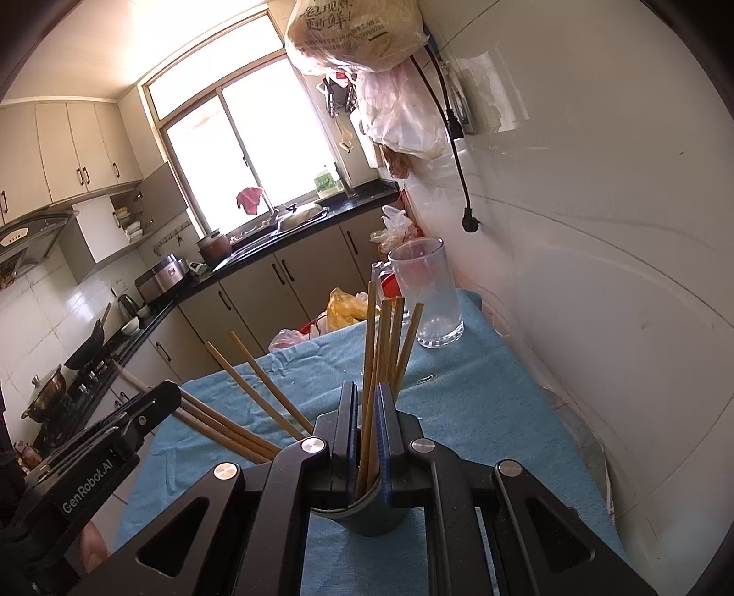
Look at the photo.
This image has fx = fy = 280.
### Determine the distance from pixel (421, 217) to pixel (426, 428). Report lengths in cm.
approx 95.7 cm

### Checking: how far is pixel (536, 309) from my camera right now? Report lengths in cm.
Around 44.5 cm.

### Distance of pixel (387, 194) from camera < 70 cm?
No

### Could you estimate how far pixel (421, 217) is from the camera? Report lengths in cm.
Approximately 108.4 cm.

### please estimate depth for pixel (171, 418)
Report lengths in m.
0.503 m from the camera.

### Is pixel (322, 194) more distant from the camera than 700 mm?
Yes

